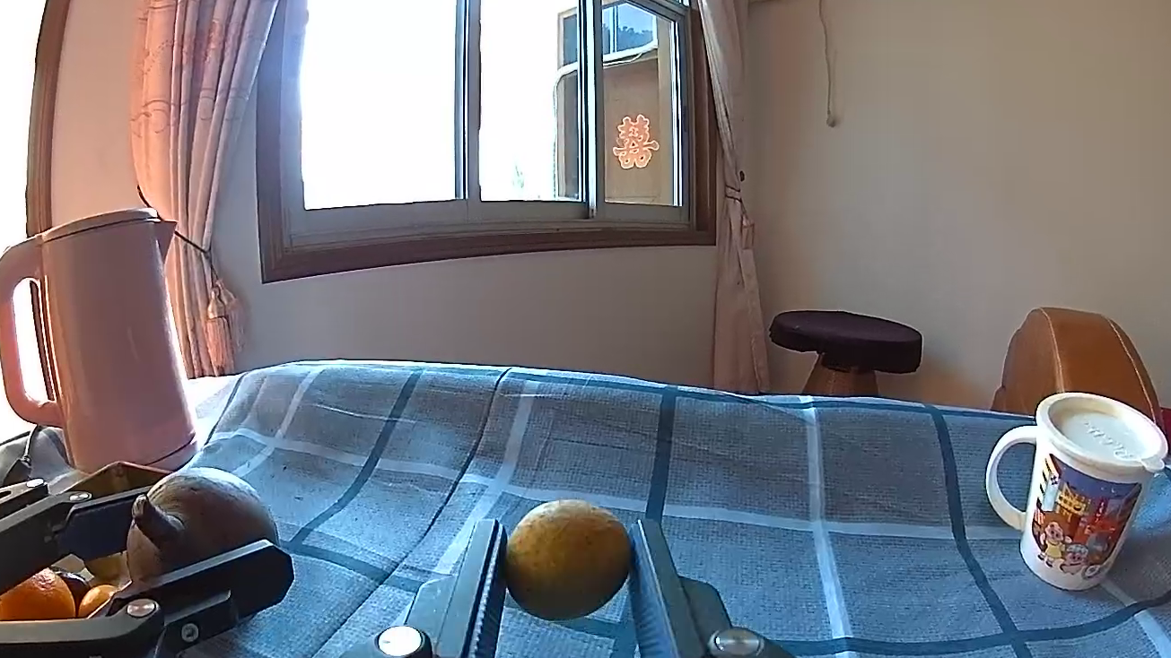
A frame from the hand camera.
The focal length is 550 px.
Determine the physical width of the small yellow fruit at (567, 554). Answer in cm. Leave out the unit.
2.5
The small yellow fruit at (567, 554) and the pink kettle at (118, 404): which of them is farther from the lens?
pink kettle
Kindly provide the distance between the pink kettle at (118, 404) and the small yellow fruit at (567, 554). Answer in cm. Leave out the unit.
45.0
